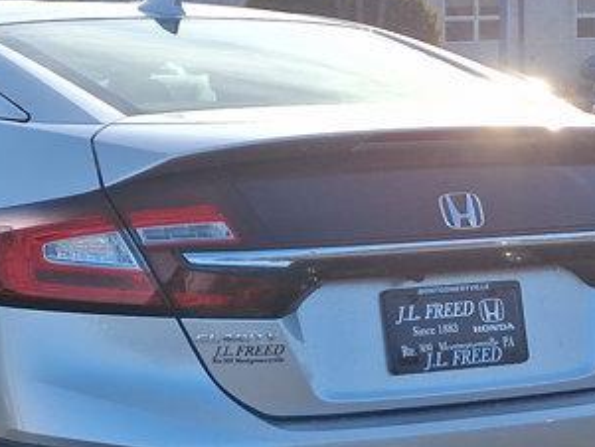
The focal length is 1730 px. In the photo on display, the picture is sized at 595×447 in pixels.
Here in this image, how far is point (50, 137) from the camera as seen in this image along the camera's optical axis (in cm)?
373

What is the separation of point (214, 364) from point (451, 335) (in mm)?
536

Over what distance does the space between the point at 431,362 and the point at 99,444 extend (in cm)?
73

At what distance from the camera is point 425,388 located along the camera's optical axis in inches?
142

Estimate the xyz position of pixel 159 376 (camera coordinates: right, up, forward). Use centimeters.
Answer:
(-28, -30, 342)

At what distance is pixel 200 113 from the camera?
156 inches

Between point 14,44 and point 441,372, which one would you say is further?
point 14,44

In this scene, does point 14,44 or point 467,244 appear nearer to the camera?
point 467,244

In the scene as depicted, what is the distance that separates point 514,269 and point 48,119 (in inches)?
42.4

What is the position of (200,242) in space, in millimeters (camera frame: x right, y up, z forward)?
(-195, -37, 3473)

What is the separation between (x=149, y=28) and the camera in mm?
4850

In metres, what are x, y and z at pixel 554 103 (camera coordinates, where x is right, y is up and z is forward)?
(0.64, 0.30, 4.37)

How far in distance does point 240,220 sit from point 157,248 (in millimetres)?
180

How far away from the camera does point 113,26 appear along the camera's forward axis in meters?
4.80

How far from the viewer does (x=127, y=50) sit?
454 centimetres

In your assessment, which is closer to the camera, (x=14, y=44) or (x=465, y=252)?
(x=465, y=252)

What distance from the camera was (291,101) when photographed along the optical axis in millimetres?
4211

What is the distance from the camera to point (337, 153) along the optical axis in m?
3.65

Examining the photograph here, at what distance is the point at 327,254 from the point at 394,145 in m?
0.31

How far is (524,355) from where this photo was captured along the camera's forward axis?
12.3ft

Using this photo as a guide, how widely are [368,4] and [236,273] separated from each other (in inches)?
1154
